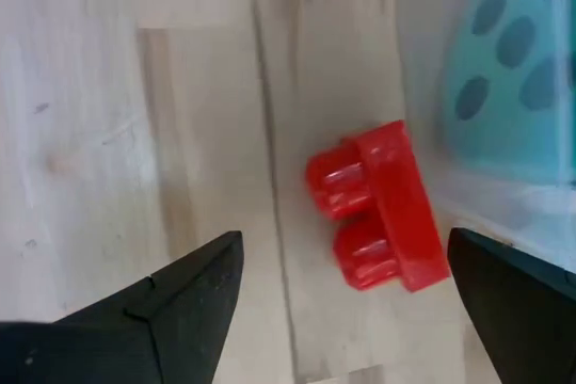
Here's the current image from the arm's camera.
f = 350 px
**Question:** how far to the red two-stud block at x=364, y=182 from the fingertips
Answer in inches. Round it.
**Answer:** That's about 1in.

